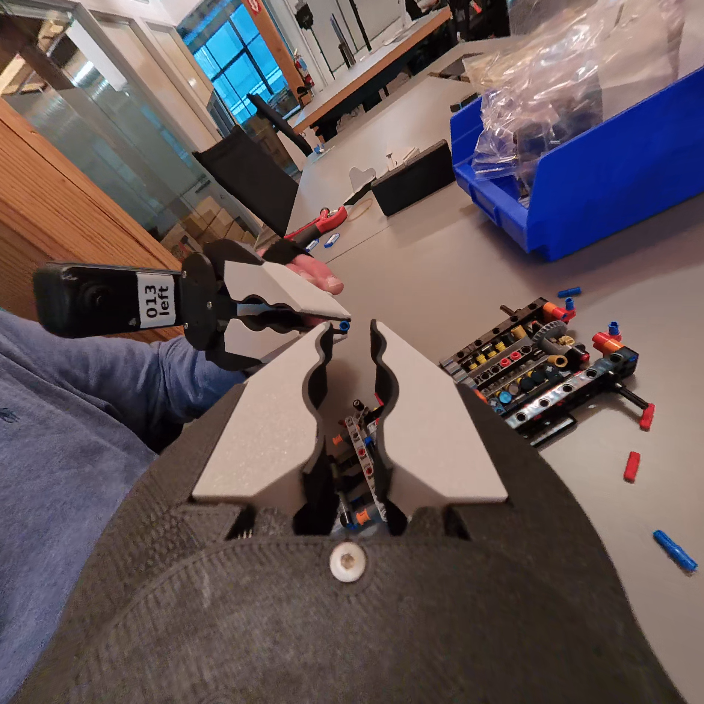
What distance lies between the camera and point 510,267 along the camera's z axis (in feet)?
0.998

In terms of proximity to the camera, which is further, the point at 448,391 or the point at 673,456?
the point at 673,456

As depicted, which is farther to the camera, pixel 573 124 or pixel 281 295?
pixel 573 124

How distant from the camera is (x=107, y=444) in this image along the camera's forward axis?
309mm

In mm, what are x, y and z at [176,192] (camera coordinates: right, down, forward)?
(-2007, -1820, 3470)

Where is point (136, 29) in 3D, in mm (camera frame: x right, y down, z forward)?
(-2462, -3689, 3484)

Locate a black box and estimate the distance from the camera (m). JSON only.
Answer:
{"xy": [413, 179], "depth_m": 0.487}

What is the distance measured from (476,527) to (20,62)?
4699 mm

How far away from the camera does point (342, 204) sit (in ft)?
2.368

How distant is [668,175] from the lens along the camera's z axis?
0.748 ft

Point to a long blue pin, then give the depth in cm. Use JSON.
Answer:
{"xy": [674, 554], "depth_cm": 13.7}

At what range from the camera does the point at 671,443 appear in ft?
0.535

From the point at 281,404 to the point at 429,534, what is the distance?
1.92 inches

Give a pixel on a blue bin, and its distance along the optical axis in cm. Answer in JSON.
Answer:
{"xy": [596, 195], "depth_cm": 23.3}

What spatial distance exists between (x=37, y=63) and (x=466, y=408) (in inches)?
184.20

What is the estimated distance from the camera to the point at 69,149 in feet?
8.630

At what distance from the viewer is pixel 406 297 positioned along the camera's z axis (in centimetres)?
36.3

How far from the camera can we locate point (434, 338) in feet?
0.982

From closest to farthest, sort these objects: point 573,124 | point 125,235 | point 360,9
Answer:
point 573,124 → point 125,235 → point 360,9

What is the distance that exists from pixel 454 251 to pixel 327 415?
24.8cm
